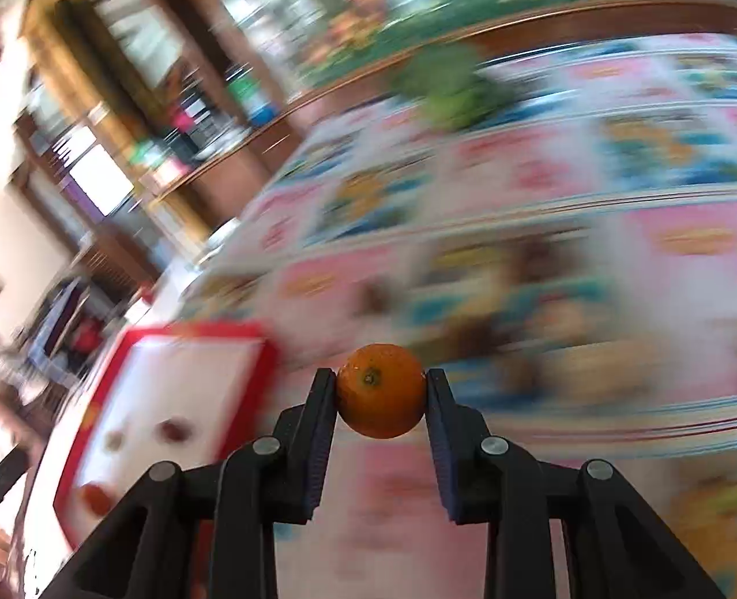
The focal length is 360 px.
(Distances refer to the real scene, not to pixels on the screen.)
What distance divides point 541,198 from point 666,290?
0.12 m

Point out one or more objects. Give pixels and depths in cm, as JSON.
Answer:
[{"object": "tray", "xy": [262, 358], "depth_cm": 23.5}, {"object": "orange", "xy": [380, 400], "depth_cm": 10.3}]

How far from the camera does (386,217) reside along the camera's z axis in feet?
1.00

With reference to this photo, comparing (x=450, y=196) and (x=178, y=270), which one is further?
(x=178, y=270)

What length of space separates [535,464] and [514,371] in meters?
0.10

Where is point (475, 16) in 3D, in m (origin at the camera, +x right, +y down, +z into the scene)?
(0.344, -0.925, 0.852)

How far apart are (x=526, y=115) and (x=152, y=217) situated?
7.451 feet

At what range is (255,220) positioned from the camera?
0.45 meters

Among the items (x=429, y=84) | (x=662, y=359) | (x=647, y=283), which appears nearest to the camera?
(x=662, y=359)

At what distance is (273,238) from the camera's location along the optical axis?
0.40m

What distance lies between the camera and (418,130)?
0.40 meters

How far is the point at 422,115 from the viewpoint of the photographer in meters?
0.35

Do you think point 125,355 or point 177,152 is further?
point 177,152

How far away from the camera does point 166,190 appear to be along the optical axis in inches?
65.92

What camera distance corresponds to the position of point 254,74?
1178 mm

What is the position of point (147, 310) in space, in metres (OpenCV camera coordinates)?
(-2.032, 0.115, 2.824)

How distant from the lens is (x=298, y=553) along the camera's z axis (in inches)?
5.79

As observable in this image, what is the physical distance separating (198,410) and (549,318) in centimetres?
25.6
